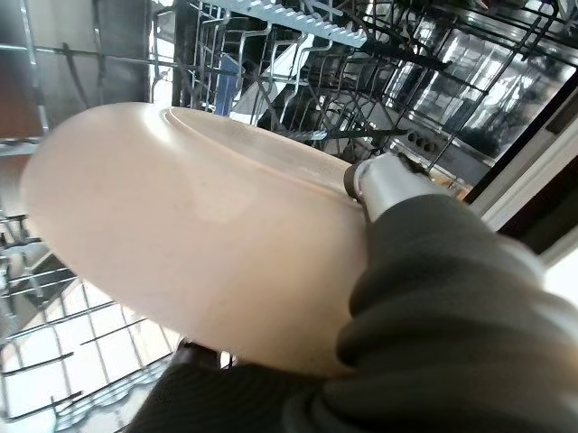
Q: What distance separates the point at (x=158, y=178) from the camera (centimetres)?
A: Roughly 8.4 cm from the viewpoint.
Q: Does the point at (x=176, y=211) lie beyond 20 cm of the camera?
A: no
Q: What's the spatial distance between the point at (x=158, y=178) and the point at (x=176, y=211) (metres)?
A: They're about 0.013 m apart.
